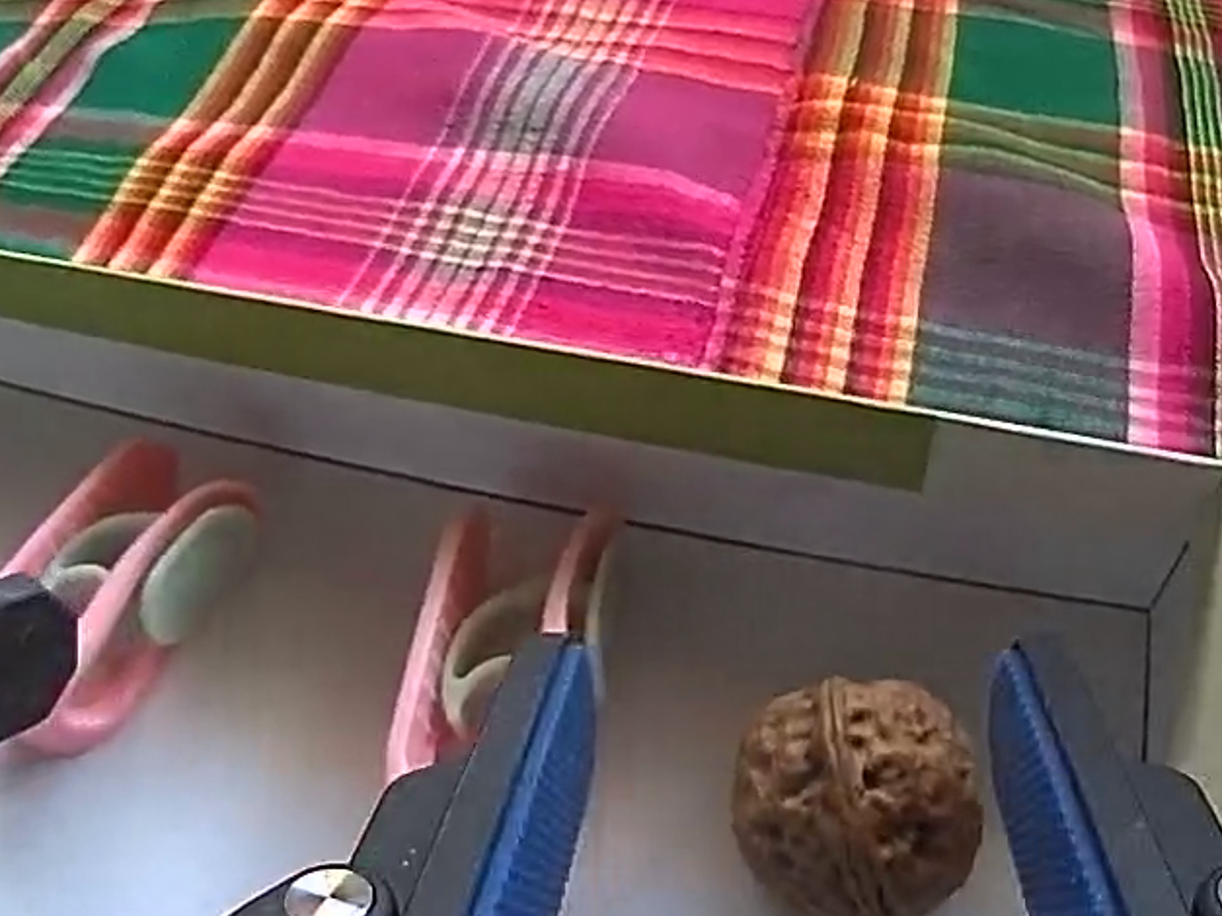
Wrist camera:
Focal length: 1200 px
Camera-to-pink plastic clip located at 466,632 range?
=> 15cm.
